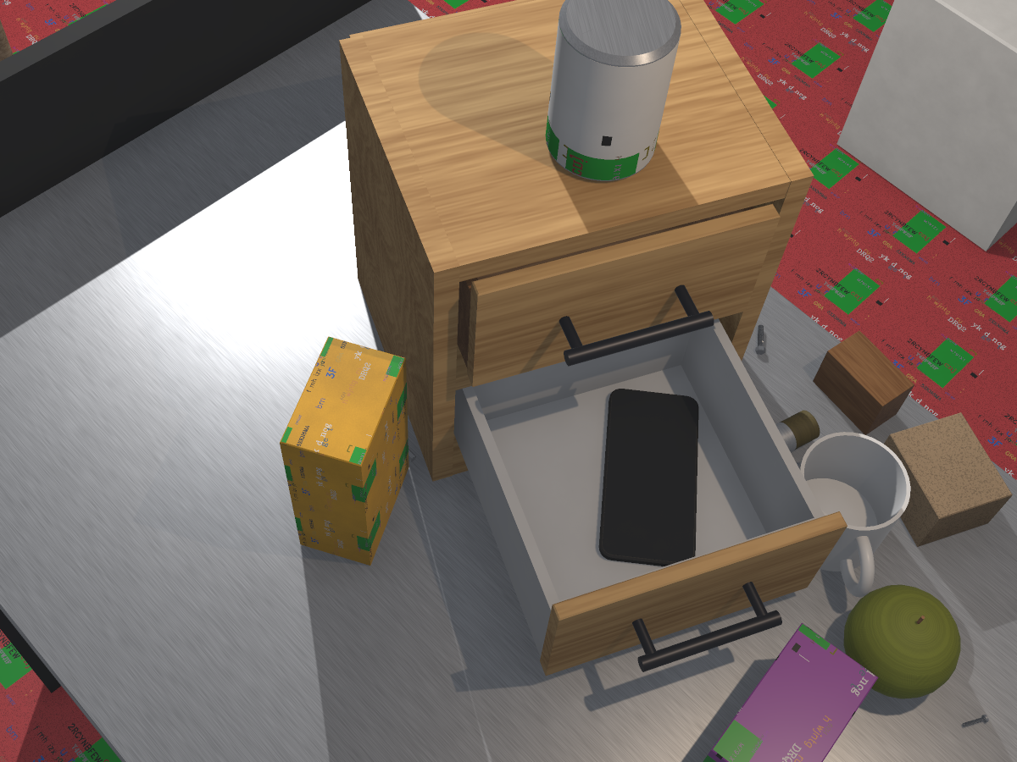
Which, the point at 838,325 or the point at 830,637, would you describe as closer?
the point at 830,637

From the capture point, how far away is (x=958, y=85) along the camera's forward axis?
217.5 centimetres

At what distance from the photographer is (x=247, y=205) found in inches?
45.70

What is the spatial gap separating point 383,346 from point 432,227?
296mm

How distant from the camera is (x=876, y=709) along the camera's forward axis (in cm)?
94.0

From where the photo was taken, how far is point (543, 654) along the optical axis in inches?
35.62

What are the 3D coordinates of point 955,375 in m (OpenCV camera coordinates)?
(0.783, -0.010, 2.204)

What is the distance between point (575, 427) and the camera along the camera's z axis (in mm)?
1031

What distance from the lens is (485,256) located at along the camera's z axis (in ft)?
2.595

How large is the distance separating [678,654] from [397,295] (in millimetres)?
330

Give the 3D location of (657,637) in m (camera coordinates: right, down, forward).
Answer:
(0.111, 0.192, 0.939)

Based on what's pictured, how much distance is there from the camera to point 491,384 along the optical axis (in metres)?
0.984

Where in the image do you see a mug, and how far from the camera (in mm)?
(860, 497), 1029 mm

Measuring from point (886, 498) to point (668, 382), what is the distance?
0.652ft

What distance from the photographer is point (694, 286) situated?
0.884m

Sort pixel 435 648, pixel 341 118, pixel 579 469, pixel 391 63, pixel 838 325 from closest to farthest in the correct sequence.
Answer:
pixel 391 63, pixel 435 648, pixel 579 469, pixel 341 118, pixel 838 325

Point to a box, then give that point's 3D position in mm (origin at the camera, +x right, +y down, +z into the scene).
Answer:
[347, 450], at (-108, 46, 844)

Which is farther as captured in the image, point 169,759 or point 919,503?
point 919,503

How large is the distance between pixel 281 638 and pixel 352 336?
0.277 m
